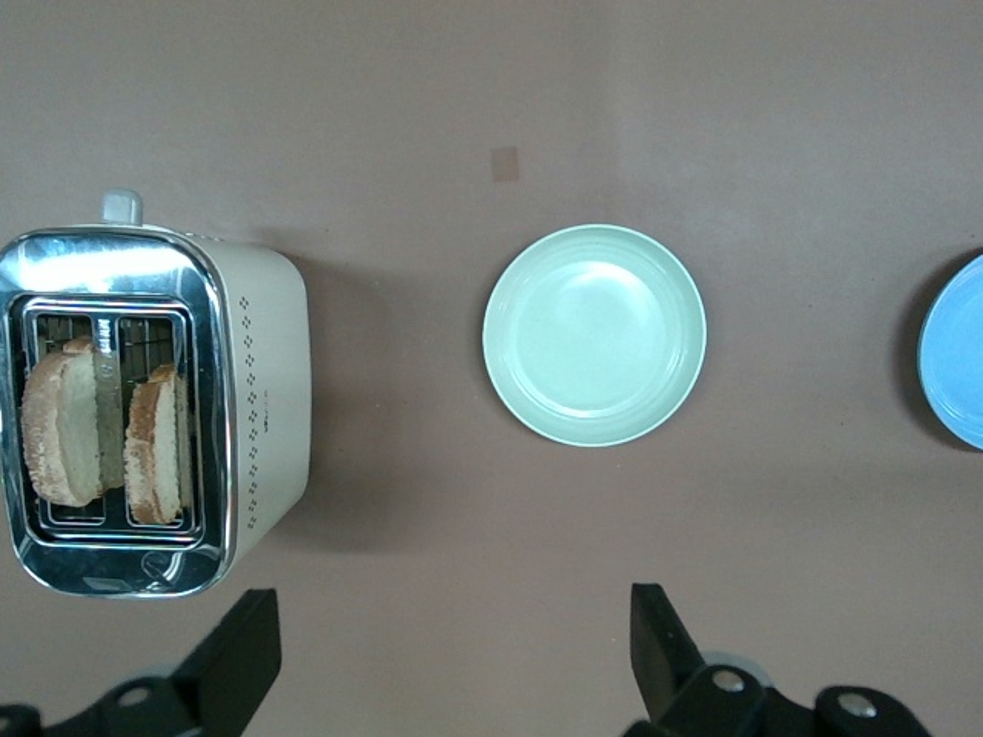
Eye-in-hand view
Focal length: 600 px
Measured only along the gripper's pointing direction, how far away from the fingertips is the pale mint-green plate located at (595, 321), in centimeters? Around 38.9 cm.
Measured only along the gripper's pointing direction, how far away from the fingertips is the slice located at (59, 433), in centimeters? Around 18.0 cm.
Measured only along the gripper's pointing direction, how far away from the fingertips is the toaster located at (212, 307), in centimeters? Around 21.8 cm.
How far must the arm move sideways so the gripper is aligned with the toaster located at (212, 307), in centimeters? 16.9 cm left.
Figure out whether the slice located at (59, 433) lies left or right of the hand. Left.
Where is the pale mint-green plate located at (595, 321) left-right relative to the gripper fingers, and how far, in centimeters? 10.0 cm right.
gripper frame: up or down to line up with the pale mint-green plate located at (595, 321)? Up.
